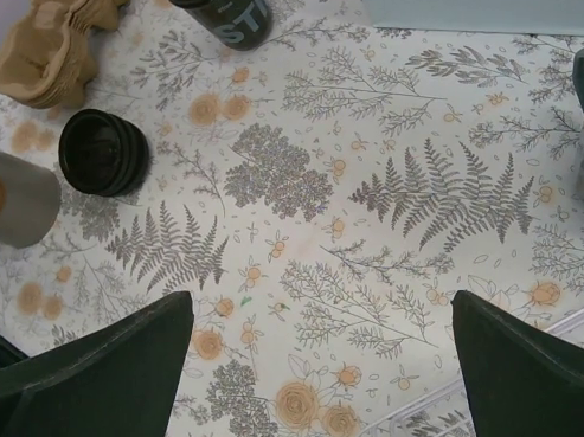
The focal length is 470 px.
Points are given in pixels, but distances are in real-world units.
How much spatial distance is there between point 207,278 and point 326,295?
12.8 centimetres

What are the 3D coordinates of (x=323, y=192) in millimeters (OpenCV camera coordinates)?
(31, -24, 445)

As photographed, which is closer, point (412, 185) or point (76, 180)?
point (412, 185)

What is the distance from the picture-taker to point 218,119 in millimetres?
519

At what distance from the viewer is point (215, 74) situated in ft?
1.765

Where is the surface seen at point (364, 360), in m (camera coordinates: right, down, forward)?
(0.062, 0.122, 0.389)

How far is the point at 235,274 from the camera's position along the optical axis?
1.512ft

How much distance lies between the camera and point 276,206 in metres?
0.462

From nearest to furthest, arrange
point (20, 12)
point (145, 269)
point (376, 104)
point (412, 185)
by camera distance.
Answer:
1. point (412, 185)
2. point (376, 104)
3. point (145, 269)
4. point (20, 12)

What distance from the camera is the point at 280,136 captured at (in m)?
0.481

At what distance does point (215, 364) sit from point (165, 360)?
0.337 metres

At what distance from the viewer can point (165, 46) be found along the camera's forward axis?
1.904 ft

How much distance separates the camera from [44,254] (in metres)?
0.573

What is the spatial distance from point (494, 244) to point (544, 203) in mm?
52

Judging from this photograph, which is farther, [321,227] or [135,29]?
[135,29]

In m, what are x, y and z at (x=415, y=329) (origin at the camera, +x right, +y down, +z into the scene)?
(0.103, 0.093, 0.378)

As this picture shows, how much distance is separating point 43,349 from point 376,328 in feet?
1.262

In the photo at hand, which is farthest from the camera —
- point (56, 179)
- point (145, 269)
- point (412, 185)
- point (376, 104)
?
point (56, 179)

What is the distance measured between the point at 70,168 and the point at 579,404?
542 mm

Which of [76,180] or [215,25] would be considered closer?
[215,25]

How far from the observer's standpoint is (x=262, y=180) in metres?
0.476

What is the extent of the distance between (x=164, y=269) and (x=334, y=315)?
0.195 m

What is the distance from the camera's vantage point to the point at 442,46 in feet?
1.428
